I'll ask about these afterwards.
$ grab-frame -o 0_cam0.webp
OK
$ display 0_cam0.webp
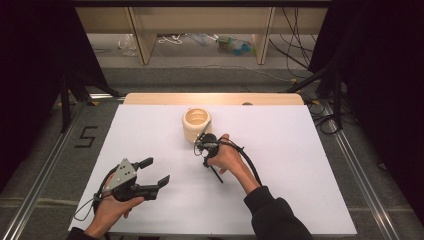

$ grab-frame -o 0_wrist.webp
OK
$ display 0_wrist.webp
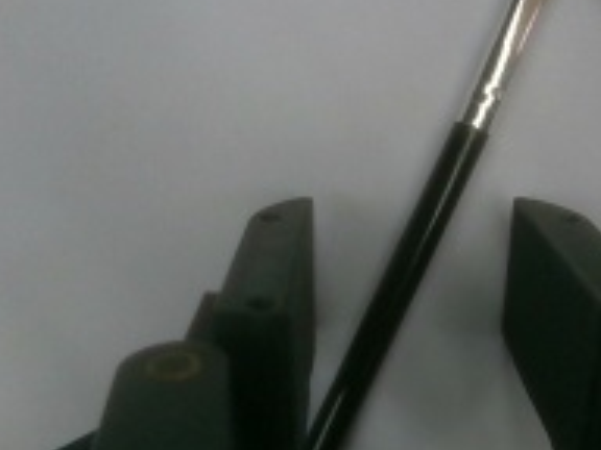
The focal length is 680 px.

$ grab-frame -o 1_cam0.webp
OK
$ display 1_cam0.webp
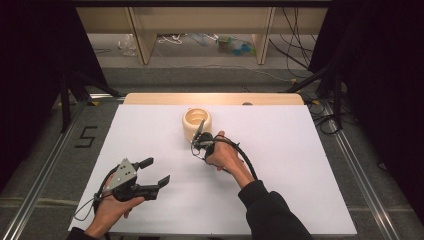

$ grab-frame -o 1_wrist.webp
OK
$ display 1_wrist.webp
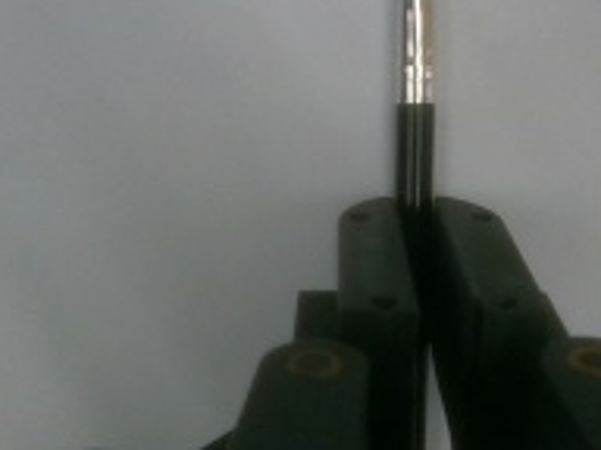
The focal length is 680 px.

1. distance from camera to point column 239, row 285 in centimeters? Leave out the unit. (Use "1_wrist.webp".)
11.6
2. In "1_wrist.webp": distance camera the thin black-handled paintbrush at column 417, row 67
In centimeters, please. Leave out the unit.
10.9
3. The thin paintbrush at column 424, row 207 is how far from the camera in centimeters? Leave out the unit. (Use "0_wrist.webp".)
11.3
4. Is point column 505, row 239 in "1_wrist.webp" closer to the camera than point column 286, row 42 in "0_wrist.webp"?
yes
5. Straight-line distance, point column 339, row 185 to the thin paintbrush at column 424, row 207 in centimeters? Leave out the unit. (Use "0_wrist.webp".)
1.5
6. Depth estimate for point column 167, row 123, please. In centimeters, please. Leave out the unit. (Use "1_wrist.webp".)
11.3
